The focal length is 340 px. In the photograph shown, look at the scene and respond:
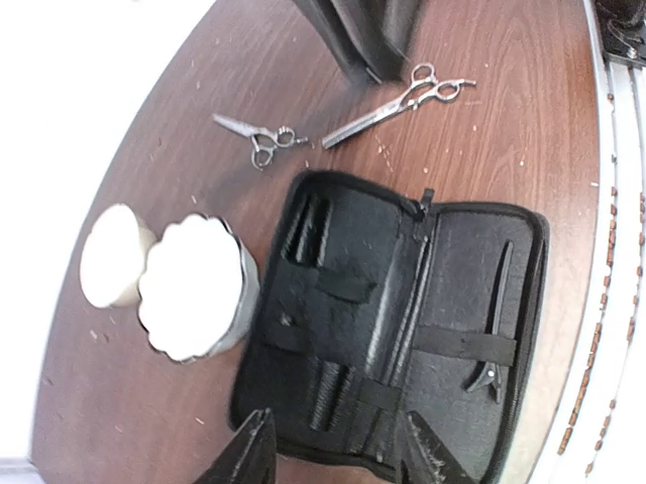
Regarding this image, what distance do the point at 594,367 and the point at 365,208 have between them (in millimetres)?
221

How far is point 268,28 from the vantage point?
1.492ft

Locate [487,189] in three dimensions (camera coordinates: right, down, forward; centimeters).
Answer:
(13.0, -5.3, 26.1)

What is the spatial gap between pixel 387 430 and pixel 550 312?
152mm

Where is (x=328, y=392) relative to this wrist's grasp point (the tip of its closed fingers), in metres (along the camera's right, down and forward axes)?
(-0.003, 0.052, 0.146)

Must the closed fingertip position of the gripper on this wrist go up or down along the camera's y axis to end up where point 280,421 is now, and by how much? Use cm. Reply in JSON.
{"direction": "down", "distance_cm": 7.3}

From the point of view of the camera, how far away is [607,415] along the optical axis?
0.174 m

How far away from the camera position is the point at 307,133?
1.146ft

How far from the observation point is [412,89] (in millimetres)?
316

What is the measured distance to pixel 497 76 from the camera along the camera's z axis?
0.288 m

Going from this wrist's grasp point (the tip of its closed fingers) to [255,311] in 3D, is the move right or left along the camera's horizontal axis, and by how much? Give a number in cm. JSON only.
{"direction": "left", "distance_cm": 5.8}

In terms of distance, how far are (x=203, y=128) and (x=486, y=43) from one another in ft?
1.229

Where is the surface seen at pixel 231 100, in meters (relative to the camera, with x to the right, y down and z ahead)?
(-0.137, -0.209, 0.422)

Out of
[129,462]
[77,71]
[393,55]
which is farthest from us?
[77,71]

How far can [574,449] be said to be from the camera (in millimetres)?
177

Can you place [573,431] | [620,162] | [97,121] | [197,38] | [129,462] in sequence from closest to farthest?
1. [573,431]
2. [620,162]
3. [129,462]
4. [97,121]
5. [197,38]

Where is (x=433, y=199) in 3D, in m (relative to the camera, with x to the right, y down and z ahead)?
(0.086, -0.045, 0.277)

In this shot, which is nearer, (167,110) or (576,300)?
(576,300)

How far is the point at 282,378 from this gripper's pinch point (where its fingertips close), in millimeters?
154

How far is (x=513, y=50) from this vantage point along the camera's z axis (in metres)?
0.289

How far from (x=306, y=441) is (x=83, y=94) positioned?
634mm

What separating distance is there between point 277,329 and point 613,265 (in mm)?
267

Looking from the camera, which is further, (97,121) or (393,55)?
(97,121)

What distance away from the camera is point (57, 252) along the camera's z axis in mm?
479

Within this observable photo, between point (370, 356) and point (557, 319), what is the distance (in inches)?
5.78

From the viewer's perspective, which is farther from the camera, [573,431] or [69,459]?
[69,459]

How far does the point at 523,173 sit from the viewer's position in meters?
0.253
